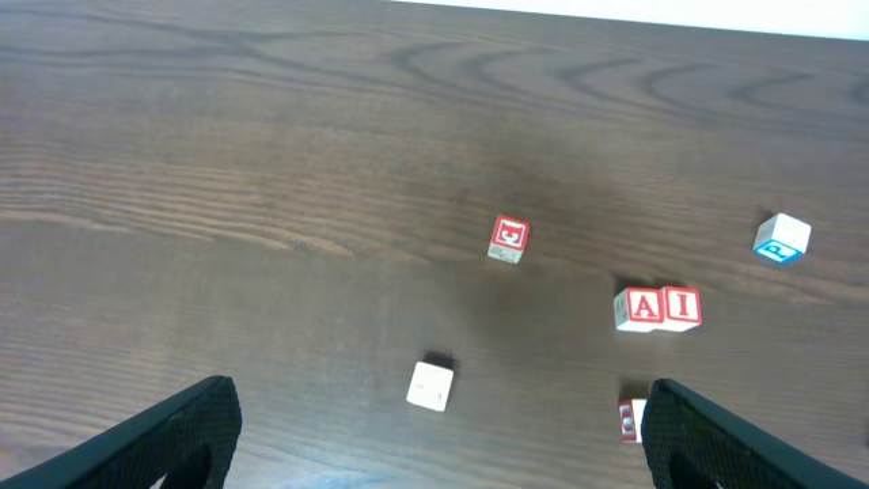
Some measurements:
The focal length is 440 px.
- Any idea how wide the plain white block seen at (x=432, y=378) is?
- 3.0 centimetres
